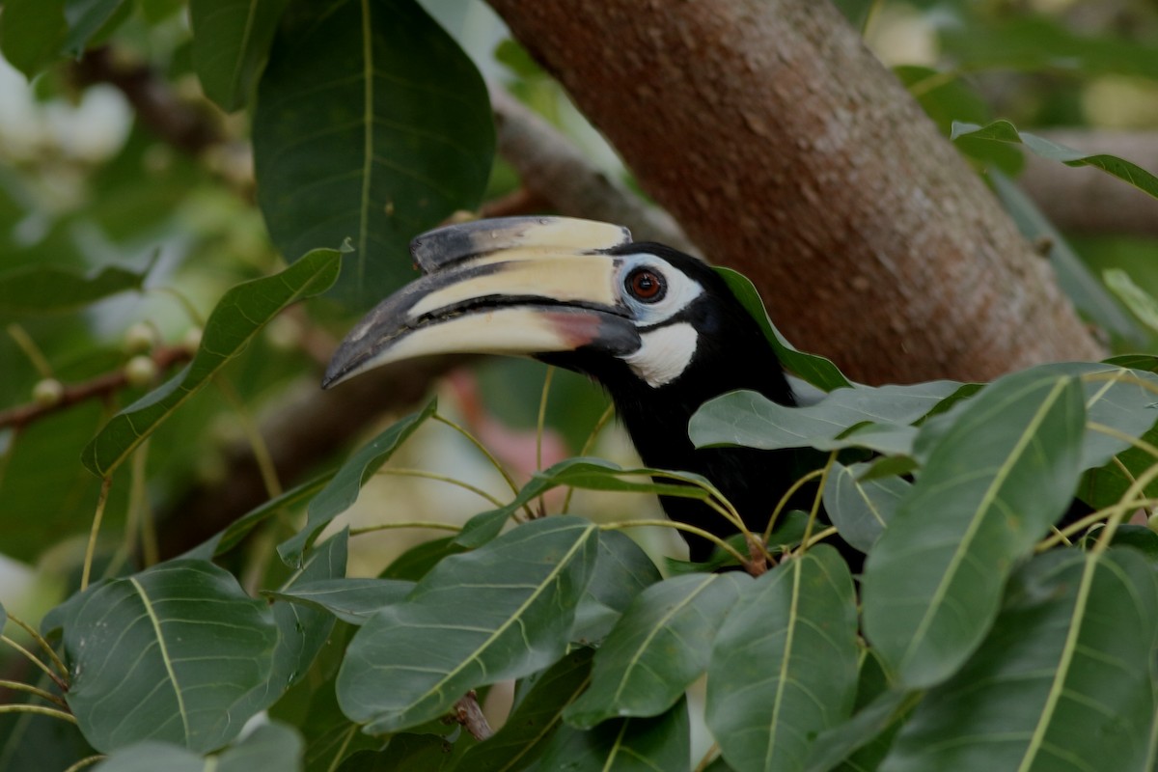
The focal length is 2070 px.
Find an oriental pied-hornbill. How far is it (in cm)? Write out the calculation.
Position in the image: (596, 336)
Edge pixels: (412, 253), (794, 454)
Size in pixels = sqrt((794 - 412)^2 + (454 - 253)^2) = 432 px
Physical size ≈ 20.0 cm
Depth = focal length * physical size / size in pixels = 2070 * 20.0 / 432 = 95.8 cm
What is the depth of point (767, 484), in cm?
99.4
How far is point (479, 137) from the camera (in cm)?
103.3
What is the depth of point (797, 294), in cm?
105.9
